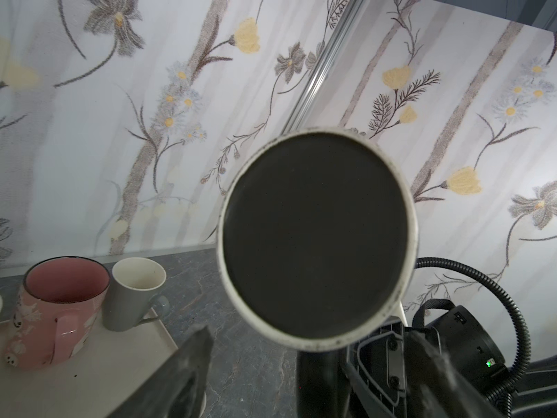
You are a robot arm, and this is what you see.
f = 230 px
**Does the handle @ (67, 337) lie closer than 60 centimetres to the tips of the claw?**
Yep

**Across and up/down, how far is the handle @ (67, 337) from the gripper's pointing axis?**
Left 28.3 centimetres; down 16.5 centimetres

